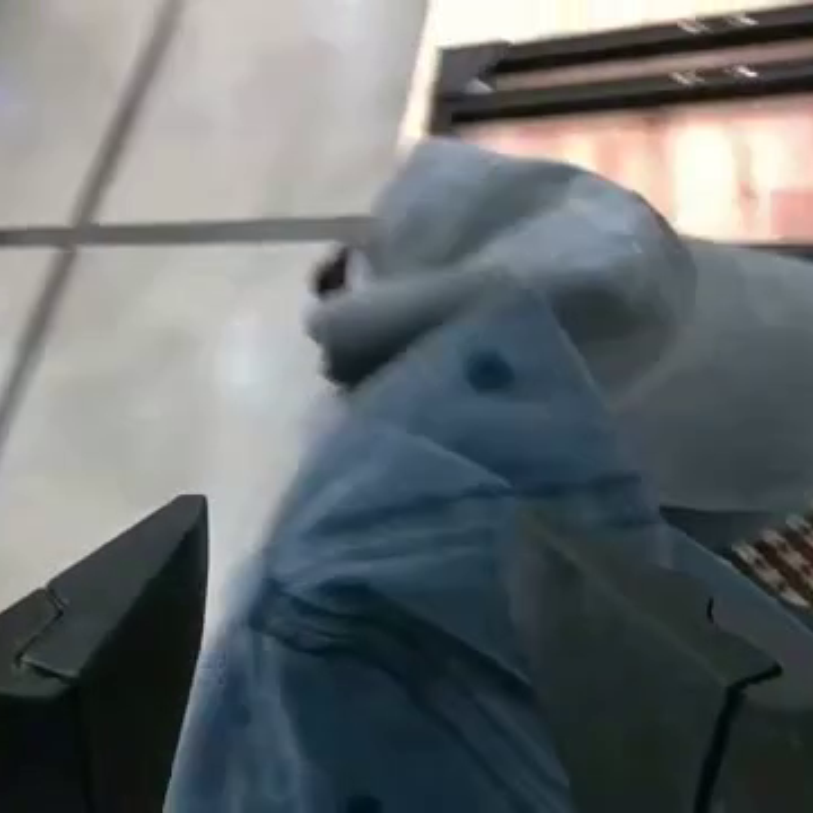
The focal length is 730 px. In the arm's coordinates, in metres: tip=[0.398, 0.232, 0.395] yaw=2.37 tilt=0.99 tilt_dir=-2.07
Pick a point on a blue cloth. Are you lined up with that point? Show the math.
Blue cloth: pixel (360, 712)
Spot straight below the gripper: (463, 649)
Gap right in the picture ≈ -0.026 m
Gap up in the picture ≈ -0.010 m
Picture right, in the arm's axes = (cos(yaw), sin(yaw)) = (cos(2.37), sin(2.37)) = (-0.717, 0.697)
Picture up, in the arm's axes = (-sin(yaw), cos(yaw)) = (-0.697, -0.717)
Move = gap right * picture right + gap up * picture up = -0.026 * (-0.717, 0.697) + (-0.010) * (-0.697, -0.717) = (0.026, -0.011) m
Target = tip + move = (0.398, 0.232) + (0.026, -0.011) = (0.424, 0.221) m
Length of the move = sqrt(0.026^2 + (-0.011)^2) = 0.028 m
Lined up (within 0.02 m)? 0.028 >= 0.02, so no
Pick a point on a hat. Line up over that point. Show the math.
Hat: pixel (732, 337)
Spot straight below the gripper: (463, 649)
Gap right in the picture ≈ 0.091 m
Gap up in the picture ≈ 0.112 m
Picture right, in the arm's axes = (cos(yaw), sin(yaw)) = (cos(2.37), sin(2.37)) = (-0.717, 0.697)
Picture up, in the arm's axes = (-sin(yaw), cos(yaw)) = (-0.697, -0.717)
Move = gap right * picture right + gap up * picture up = 0.091 * (-0.717, 0.697) + 0.112 * (-0.697, -0.717) = (-0.143, -0.017) m
Target = tip + move = (0.398, 0.232) + (-0.143, -0.017) = (0.255, 0.215) m
Length of the move = sqrt((-0.143)^2 + (-0.017)^2) = 0.144 m
Lined up already (within 0.02 m)? 0.144 >= 0.02, so no
